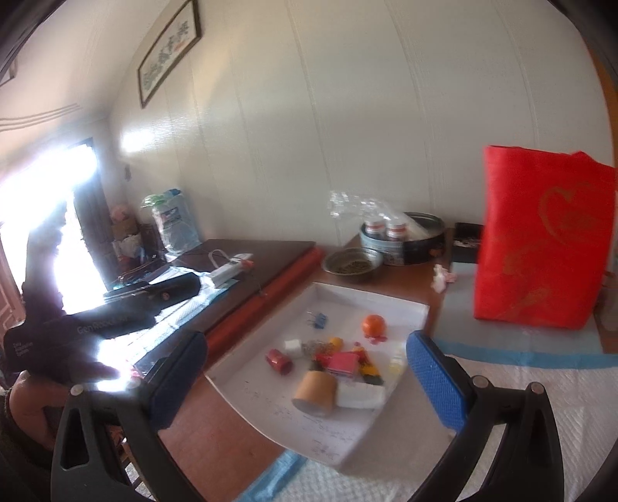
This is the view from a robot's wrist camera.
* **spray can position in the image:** no spray can in view
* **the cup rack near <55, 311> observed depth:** not in frame
